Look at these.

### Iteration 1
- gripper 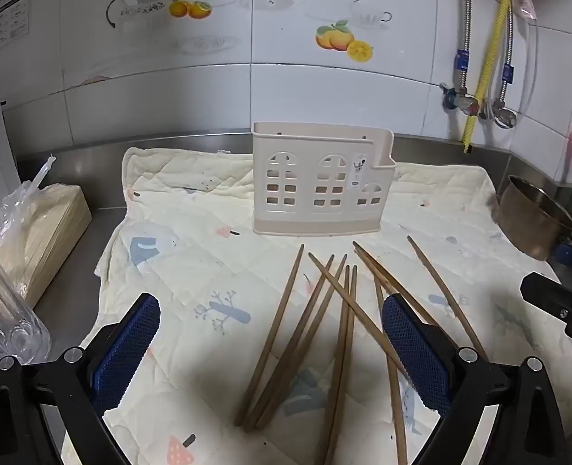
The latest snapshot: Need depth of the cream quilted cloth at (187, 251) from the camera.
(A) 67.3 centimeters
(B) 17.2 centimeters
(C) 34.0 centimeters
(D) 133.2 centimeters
C

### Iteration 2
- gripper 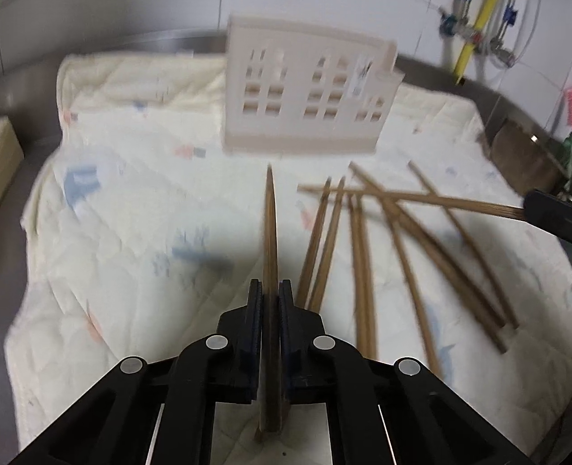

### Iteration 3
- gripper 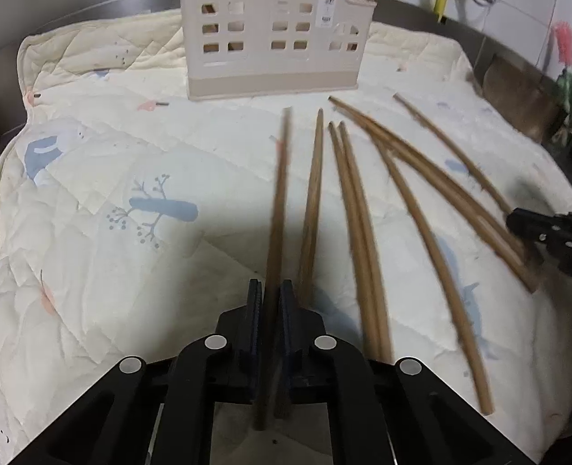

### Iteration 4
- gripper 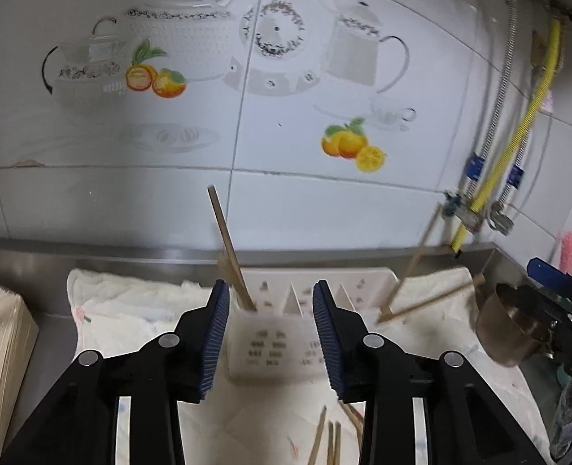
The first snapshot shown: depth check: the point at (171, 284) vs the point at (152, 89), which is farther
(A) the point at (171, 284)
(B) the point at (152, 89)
B
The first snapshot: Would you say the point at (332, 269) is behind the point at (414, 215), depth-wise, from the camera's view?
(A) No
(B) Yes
A

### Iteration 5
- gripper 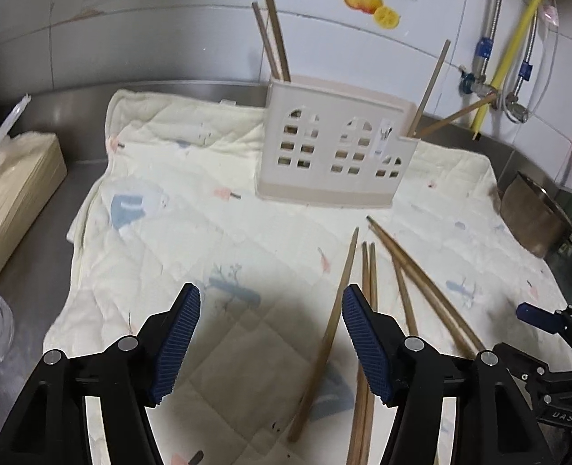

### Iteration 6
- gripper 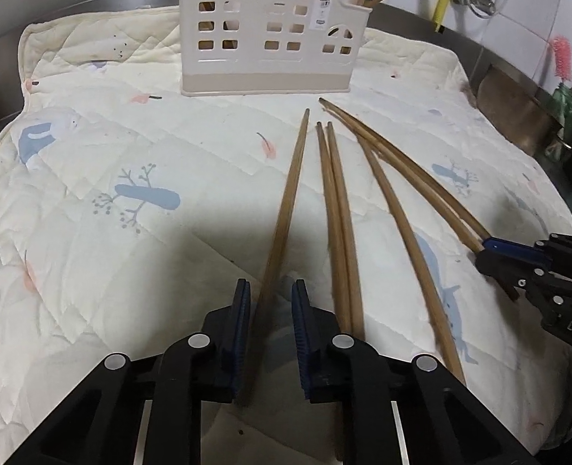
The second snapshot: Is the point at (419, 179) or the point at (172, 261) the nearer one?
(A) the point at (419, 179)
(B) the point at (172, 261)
B
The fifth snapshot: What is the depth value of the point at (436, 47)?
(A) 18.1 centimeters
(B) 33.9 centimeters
B
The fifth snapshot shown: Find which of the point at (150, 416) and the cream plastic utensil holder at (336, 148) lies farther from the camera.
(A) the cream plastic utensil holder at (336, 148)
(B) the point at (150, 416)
A
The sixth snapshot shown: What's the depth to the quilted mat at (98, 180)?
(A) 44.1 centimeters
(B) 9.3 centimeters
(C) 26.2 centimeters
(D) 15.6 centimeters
D
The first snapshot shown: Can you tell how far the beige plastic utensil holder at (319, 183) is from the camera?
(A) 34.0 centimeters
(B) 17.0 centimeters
A
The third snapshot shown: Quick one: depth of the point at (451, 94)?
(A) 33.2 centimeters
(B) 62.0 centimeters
A
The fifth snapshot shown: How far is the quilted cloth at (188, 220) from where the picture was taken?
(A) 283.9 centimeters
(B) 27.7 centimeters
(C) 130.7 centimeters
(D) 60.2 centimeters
B
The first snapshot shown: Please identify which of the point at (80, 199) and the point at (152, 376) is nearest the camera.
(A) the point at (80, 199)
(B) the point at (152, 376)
B
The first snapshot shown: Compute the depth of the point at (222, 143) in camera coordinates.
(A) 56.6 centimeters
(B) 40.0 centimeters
B
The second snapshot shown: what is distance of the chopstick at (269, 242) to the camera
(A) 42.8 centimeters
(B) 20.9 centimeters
B
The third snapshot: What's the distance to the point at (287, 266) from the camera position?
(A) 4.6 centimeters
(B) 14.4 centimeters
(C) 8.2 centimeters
B
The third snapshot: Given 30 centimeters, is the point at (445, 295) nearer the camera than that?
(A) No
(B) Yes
B
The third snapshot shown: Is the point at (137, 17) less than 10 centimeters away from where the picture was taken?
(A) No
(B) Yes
A
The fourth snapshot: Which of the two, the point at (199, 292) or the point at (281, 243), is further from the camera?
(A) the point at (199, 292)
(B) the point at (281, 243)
B
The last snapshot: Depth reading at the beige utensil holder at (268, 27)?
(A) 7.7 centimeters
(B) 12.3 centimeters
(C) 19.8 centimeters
C
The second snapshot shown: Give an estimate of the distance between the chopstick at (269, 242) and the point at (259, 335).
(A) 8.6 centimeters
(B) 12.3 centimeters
B
